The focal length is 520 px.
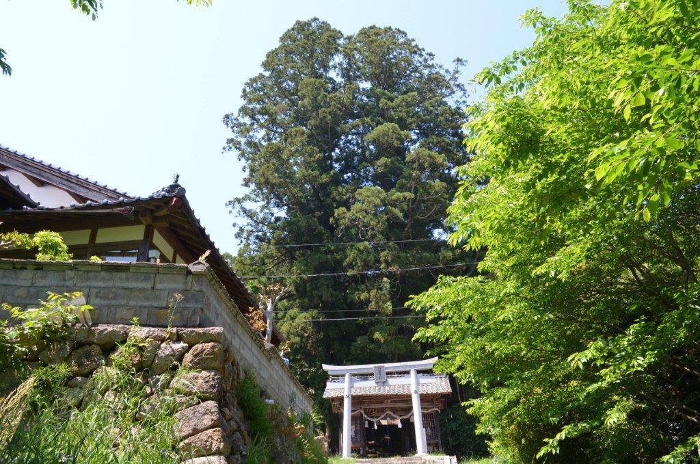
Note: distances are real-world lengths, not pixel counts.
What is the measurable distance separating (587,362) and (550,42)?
4700 millimetres

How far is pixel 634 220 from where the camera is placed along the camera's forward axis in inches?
237

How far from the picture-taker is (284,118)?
31672 millimetres

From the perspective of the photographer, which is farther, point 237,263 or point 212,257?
point 237,263

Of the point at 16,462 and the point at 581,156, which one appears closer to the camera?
the point at 16,462

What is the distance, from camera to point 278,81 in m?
32.8

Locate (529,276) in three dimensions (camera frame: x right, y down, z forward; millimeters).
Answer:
(2563, 630, 7414)

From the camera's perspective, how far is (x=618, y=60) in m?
4.33

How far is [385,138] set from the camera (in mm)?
29016

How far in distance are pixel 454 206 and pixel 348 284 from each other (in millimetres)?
19462

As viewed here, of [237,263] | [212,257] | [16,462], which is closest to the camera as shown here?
[16,462]

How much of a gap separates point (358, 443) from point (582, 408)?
15.5m

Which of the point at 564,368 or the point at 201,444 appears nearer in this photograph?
the point at 201,444

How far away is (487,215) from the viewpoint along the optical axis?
21.6 feet

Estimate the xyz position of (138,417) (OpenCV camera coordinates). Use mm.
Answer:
(-2076, 1815, 5094)

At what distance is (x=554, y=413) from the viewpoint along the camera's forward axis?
701 cm

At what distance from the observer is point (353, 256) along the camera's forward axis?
24.9m

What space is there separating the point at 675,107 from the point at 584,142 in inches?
101

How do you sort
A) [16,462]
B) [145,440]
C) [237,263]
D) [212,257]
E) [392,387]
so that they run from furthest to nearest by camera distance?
[237,263], [392,387], [212,257], [145,440], [16,462]

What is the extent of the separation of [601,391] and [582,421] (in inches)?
55.8

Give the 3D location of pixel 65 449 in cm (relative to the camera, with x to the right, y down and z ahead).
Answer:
(-215, 164, 391)

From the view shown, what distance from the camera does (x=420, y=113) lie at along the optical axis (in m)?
31.7

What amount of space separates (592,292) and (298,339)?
58.8 feet
